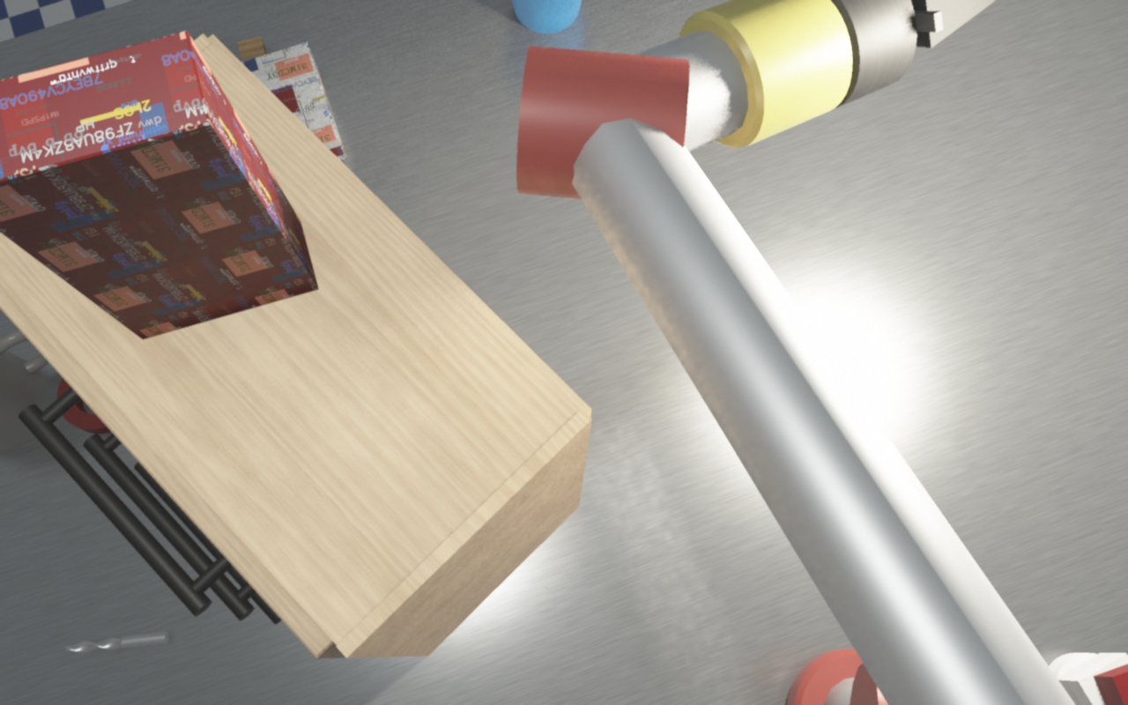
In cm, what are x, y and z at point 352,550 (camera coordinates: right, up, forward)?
(-10.0, -9.4, 55.4)

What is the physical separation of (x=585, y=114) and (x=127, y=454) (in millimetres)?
550

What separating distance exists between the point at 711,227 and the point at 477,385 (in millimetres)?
144

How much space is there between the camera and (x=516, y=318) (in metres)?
0.950

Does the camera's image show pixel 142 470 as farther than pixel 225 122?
Yes

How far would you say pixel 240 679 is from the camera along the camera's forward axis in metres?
0.879

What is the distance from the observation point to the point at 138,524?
0.600 m

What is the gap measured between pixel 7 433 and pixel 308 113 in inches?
13.42

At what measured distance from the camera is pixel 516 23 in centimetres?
101.6

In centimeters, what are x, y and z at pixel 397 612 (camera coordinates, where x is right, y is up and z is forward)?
(-7.9, -12.5, 56.0)

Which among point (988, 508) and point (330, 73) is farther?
point (330, 73)

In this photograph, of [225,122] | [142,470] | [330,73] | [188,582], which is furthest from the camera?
[330,73]

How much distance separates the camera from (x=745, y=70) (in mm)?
579

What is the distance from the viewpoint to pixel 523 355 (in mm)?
578

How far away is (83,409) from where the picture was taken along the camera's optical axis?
92.4cm

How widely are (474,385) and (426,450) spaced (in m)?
0.039

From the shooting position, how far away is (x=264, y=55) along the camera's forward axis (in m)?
0.963
